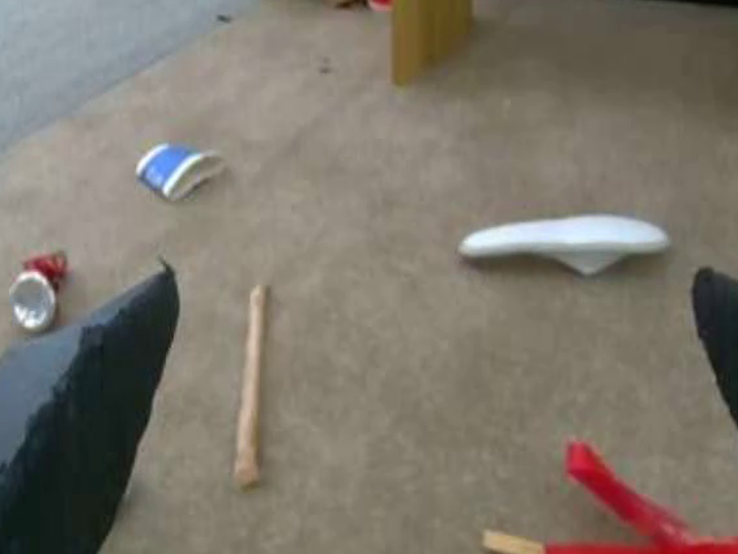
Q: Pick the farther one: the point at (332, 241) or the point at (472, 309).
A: point at (332, 241)
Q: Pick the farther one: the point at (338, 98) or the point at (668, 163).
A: point at (338, 98)
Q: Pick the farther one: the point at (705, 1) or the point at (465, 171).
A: point at (705, 1)
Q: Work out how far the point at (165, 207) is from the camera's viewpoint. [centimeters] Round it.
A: 98
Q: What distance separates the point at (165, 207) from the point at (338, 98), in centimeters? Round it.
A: 40
